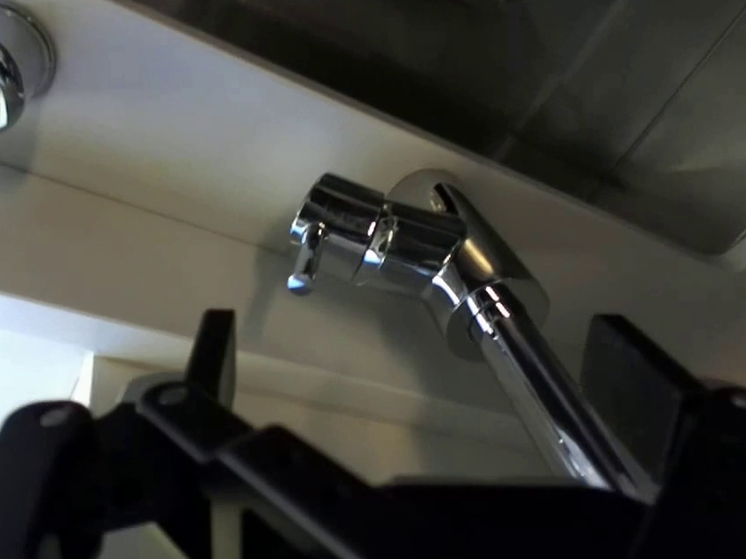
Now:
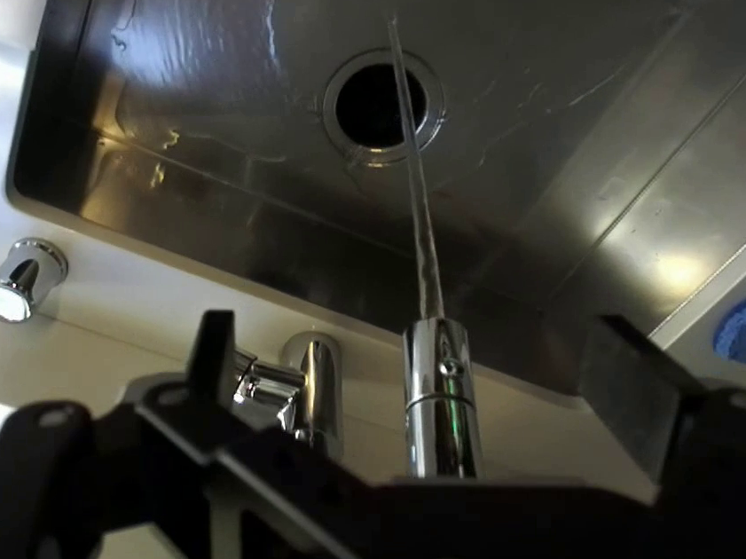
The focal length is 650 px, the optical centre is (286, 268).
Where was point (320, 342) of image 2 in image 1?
[451, 187]
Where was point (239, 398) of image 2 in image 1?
[375, 254]
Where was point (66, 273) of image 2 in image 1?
[53, 74]
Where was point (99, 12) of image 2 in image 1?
out of view
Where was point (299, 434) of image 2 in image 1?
[480, 298]
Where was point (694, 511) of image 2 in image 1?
on the gripper
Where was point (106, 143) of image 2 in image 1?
out of view
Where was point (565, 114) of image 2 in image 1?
out of view
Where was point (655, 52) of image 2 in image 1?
out of view
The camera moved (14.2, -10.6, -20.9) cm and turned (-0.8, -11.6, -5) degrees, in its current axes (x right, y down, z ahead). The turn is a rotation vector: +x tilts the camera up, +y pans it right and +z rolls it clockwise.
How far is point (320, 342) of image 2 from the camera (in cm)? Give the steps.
In image 1: (451, 187)
Lens distortion: small
With the camera's turn undone = (451, 187) rotated by (0.8, 11.6, 5) degrees = (609, 193)
Shift in x = 609 - 320 = 289 px
Pixels from centre = 609 - 286 = 323 px
Depth = (focal length · move right - pixels from centre · move ahead) / shift = (650 · 14.2 - 323 · (-20.9)) / 289 = (9230 - (-6750.7)) / 289 = 15980.7 / 289 = 55.3 cm
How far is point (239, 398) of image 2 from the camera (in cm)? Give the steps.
In image 1: (375, 254)
Lens distortion: small
With the camera's turn undone = (375, 254) rotated by (0.8, 11.6, 5) degrees = (516, 258)
Shift in x = 516 - 239 = 277 px
Pixels from centre = 516 - 286 = 230 px
Depth = (focal length · move right - pixels from centre · move ahead) / shift = (650 · 14.2 - 230 · (-20.9)) / 277 = (9230 - (-4807)) / 277 = 14037 / 277 = 50.7 cm
